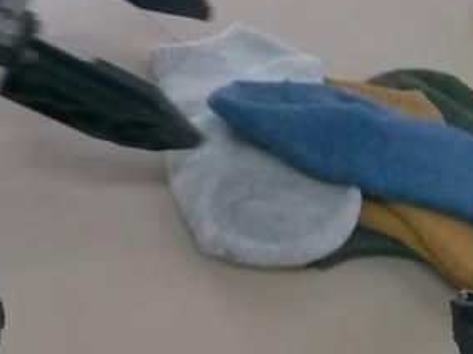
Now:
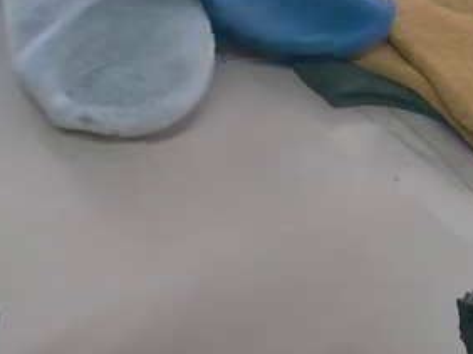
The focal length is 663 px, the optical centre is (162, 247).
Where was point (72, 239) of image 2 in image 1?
out of view
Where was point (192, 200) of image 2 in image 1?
[248, 329]
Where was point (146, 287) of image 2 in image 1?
out of view
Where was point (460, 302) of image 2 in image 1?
on the gripper
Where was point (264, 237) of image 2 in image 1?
out of view
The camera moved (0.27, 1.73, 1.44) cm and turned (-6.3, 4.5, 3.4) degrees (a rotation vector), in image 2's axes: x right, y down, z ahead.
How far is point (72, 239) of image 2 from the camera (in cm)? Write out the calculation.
Same point in image 1: out of view, so can't triangulate
Estimated depth ≈ 19.7 cm
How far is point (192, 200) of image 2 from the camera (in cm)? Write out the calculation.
Same point in image 1: (248, 329)
Lens distortion: small
With the camera's turn undone = (248, 329) rotated by (6.3, -4.5, -3.4) degrees = (198, 252)
Parallax in y = 252 - 200 = 52 px
Pixels from centre = 252 - 247 = 5 px
Depth = (focal length * move down - pixels from centre * move ahead) / parallax = (663 * 1.73 - 5 * 1.44) / 52 = (1146.99 - 7.2) / 52 = 1139.79 / 52 = 21.9 cm
